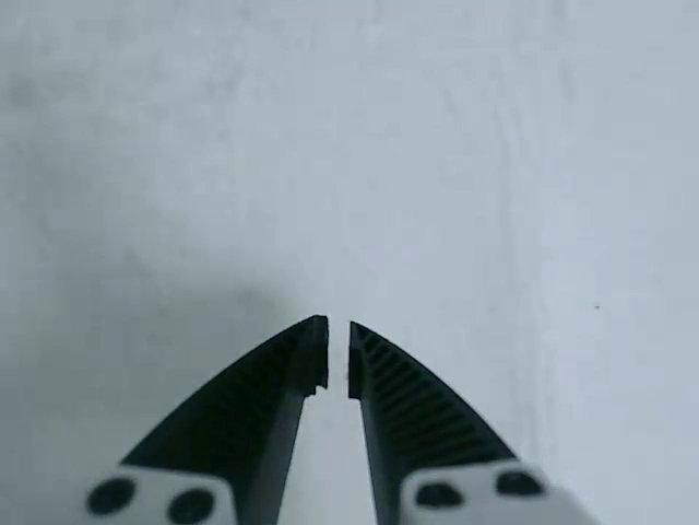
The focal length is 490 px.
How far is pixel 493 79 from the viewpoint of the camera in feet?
0.600

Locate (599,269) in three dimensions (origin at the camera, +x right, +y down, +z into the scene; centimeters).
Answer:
(8.3, 0.2, 17.2)

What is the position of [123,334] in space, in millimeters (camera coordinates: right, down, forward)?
(-77, 23, 161)

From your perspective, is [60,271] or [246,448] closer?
[246,448]

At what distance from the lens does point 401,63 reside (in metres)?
0.182

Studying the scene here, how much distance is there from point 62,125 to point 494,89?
15.4cm

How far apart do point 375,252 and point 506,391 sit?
0.063m

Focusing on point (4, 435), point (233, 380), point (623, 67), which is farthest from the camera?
point (623, 67)

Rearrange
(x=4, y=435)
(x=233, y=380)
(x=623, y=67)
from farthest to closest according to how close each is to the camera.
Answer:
(x=623, y=67) → (x=4, y=435) → (x=233, y=380)

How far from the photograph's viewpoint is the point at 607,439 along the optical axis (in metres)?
0.163

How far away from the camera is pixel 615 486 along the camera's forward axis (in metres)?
0.160

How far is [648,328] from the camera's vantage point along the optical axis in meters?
0.170

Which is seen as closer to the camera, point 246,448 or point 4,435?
point 246,448

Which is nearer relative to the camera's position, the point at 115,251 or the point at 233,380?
the point at 233,380

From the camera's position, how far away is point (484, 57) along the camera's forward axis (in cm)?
18.4

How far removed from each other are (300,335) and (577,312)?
9.9 cm

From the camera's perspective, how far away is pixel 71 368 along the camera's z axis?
15.8 centimetres

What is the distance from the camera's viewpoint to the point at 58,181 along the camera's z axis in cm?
16.9

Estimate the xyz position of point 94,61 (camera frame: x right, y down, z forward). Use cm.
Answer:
(-9.5, -7.2, 17.6)

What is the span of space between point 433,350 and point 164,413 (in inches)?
3.50

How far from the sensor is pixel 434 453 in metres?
0.087

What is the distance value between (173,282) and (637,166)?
16.9 cm

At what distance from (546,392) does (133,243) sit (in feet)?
0.481
